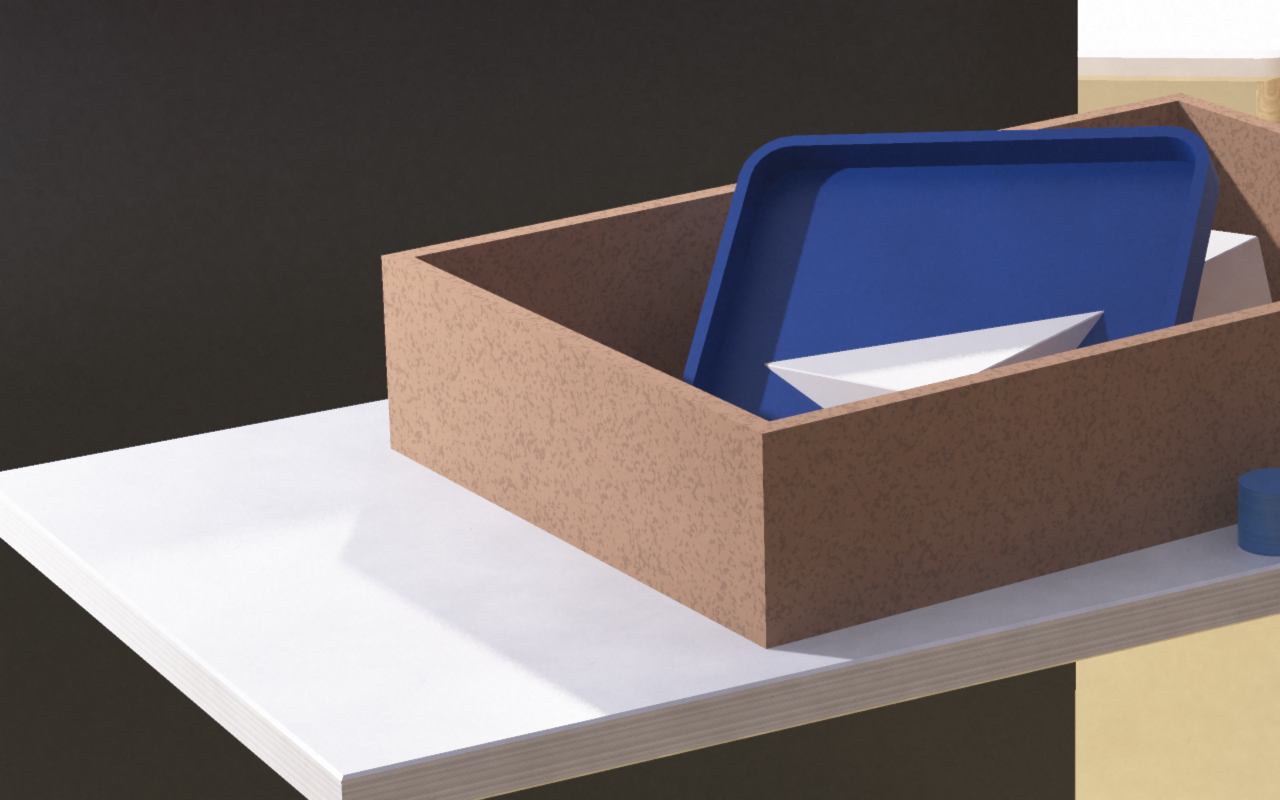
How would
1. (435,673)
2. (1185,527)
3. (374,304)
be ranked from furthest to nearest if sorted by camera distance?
(374,304)
(1185,527)
(435,673)

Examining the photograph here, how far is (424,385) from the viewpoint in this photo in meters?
2.693

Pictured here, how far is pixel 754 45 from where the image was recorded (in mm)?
3188

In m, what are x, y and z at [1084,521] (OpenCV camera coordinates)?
(0.243, 0.067, 2.522)

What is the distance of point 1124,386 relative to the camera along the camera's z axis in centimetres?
251.2

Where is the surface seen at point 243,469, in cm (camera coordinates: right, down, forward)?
(-23.4, 4.1, 271.6)

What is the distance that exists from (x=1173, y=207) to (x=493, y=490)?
1.404 ft

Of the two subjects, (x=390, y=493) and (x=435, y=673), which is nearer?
(x=435, y=673)

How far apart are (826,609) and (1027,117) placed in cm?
94.4

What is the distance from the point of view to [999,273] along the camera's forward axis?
106.01 inches

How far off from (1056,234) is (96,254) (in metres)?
0.670

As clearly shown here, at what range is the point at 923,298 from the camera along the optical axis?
8.863 feet

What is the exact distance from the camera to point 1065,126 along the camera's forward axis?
9.662ft

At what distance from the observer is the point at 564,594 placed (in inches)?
98.73

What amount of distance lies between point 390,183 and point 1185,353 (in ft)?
2.409

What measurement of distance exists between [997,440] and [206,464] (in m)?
0.516

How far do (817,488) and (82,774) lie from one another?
0.853 m

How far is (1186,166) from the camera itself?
269.2 cm

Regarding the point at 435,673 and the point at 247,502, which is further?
the point at 247,502

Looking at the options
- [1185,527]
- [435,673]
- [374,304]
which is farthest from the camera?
[374,304]

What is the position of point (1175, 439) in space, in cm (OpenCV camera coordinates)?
(29.6, 2.2, 254.3)

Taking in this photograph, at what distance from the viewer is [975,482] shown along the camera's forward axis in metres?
2.472
